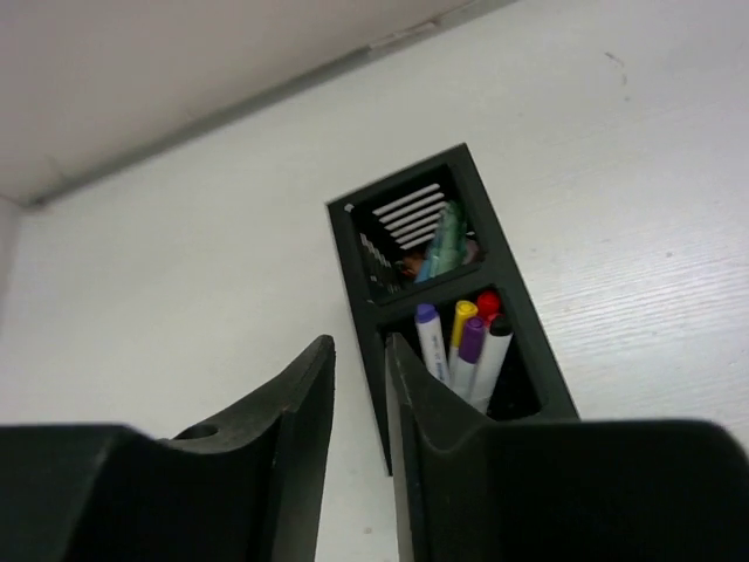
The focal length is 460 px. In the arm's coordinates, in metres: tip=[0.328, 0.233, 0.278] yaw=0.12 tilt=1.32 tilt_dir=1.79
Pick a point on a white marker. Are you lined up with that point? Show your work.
White marker: pixel (500, 330)
Going straight down, the gripper lands at: (494, 429)
Gap right in the picture ≈ 0.029 m
Gap up in the picture ≈ 0.035 m
Picture right, in the arm's axes = (cos(yaw), sin(yaw)) = (cos(0.12), sin(0.12)) = (0.993, 0.120)
Picture up, in the arm's axes = (-sin(yaw), cos(yaw)) = (-0.120, 0.993)
Move = gap right × picture right + gap up × picture up = 0.029 × (0.993, 0.120) + 0.035 × (-0.120, 0.993) = (0.025, 0.038) m
Target = tip + move = (0.328, 0.233) + (0.025, 0.038) = (0.353, 0.271) m
Distance to move = √(0.025² + 0.038²) = 0.045 m
Lined up (within 0.02 m)? 0.045 ≥ 0.02, so no
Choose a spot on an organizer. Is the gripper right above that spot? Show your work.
Organizer: pixel (383, 221)
Going straight down, the gripper lands at: (494, 429)
Gap right in the picture ≈ -0.049 m
Gap up in the picture ≈ 0.141 m
Picture right, in the arm's axes = (cos(yaw), sin(yaw)) = (cos(0.12), sin(0.12)) = (0.993, 0.120)
Picture up, in the arm's axes = (-sin(yaw), cos(yaw)) = (-0.120, 0.993)
Move = gap right × picture right + gap up × picture up = -0.049 × (0.993, 0.120) + 0.141 × (-0.120, 0.993) = (-0.066, 0.134) m
Target = tip + move = (0.328, 0.233) + (-0.066, 0.134) = (0.262, 0.367) m
Distance to move = √((-0.066)² + 0.134²) = 0.149 m
Lined up (within 0.02 m)? 0.149 ≥ 0.02, so no
